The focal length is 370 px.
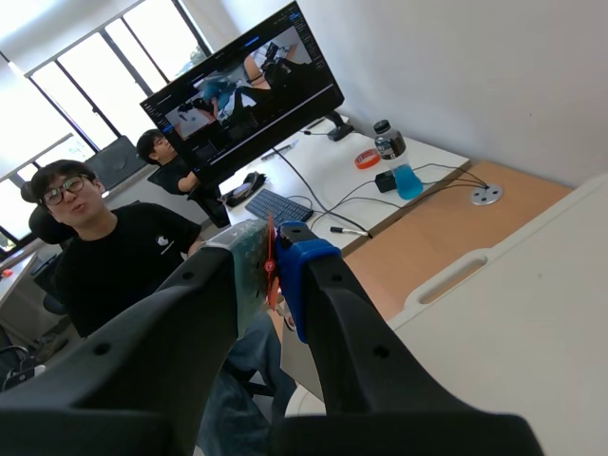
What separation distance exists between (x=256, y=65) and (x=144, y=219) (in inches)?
26.30

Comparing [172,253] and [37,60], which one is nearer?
[172,253]

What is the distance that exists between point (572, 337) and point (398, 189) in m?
0.699

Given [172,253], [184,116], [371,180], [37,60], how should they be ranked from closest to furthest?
[371,180]
[184,116]
[172,253]
[37,60]

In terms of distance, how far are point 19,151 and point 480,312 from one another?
3680 millimetres

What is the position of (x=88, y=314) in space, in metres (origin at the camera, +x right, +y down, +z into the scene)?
(-0.694, 0.280, 1.155)

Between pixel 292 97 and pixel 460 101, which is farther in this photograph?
pixel 292 97

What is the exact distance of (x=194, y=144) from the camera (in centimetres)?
129.3

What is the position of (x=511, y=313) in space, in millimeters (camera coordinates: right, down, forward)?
(218, 94, 398)

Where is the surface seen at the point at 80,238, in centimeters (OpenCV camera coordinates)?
(-73.3, 4.2, 117.6)

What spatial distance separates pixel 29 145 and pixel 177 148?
251.7 centimetres

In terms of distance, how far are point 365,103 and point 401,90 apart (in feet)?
1.035

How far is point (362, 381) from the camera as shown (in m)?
0.059

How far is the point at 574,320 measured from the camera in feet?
1.184

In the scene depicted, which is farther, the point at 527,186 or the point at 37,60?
the point at 37,60

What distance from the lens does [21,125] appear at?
2.918 m

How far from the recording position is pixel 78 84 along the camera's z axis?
2.931 m

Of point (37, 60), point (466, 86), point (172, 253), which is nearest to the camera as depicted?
point (466, 86)

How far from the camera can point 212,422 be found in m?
1.122

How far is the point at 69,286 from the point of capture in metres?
1.130

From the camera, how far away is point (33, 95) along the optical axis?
2867 mm

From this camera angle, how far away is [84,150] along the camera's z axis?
10.205 ft

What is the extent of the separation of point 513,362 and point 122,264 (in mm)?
1186
